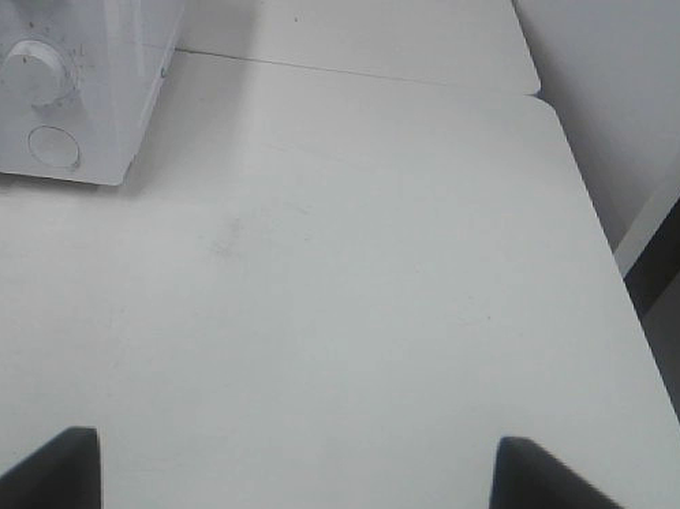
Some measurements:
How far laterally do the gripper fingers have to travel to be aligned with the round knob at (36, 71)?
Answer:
The TCP must translate sideways to align with the round knob at (36, 71), by 0.160 meters left.
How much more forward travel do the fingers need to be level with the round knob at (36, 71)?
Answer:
Ignoring sideways offset, the round knob at (36, 71) is ahead of the fingertips along the tool axis by 0.354 meters.
